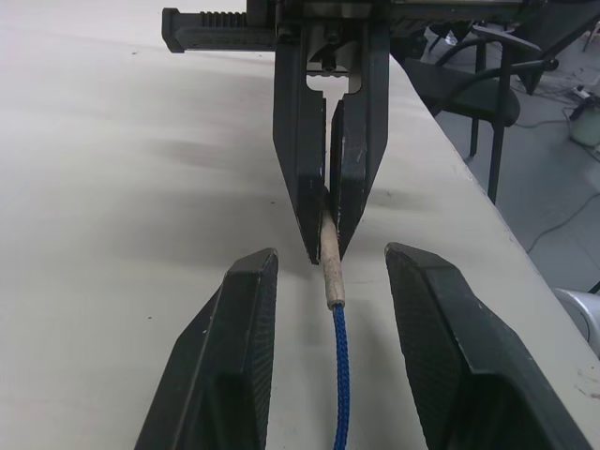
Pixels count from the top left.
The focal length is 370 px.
**Question:** In terms of distance from the camera, does the spot at pixel x=338, y=52 exceed the spot at pixel x=294, y=377? (Y/N)
**Answer:** Y.

**Question:** How far does the camera sit from the spot at pixel x=433, y=222?
**Answer:** About 14.6 centimetres.

**Question:** How distant is the spot at pixel x=367, y=60 from the spot at pixel x=338, y=52?
**Answer:** About 1.5 centimetres.

**Question:** How far does the spot at pixel x=367, y=60 lie from the point of view of this shot?
**Answer:** About 10.9 centimetres.

**Question:** Depth of the spot at pixel x=108, y=417 from the viewer?
**Answer:** About 8.4 centimetres.

